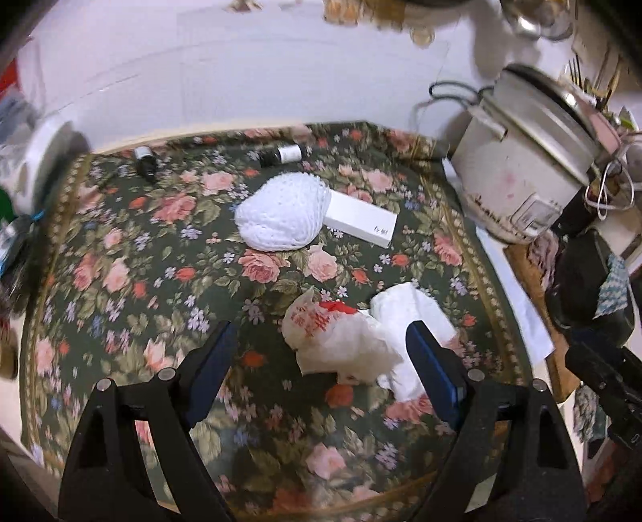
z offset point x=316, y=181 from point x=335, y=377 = 2 inches.
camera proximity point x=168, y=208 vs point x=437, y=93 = Point x=168, y=208.
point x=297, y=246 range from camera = 11 inches.
